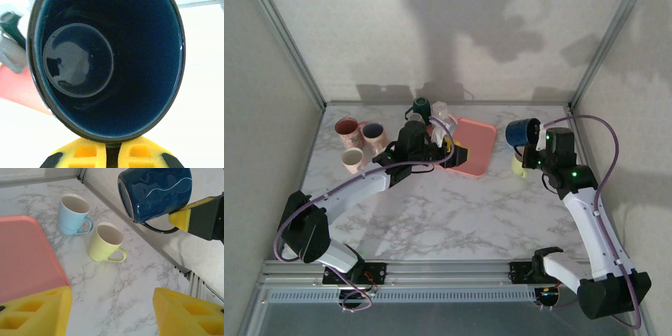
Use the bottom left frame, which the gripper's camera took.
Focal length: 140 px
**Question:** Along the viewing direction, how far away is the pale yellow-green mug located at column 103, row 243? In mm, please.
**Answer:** 346 millimeters, roughly.

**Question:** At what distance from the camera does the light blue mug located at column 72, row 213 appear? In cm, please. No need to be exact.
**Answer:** 35 centimeters from the camera.

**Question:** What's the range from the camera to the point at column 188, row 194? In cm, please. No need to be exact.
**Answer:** Roughly 19 centimeters from the viewpoint.

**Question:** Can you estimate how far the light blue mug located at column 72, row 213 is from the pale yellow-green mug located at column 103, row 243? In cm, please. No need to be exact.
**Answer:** It's about 11 centimeters.

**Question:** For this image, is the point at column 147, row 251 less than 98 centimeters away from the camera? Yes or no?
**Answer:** Yes

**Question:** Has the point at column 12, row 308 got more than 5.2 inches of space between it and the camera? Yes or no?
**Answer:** No

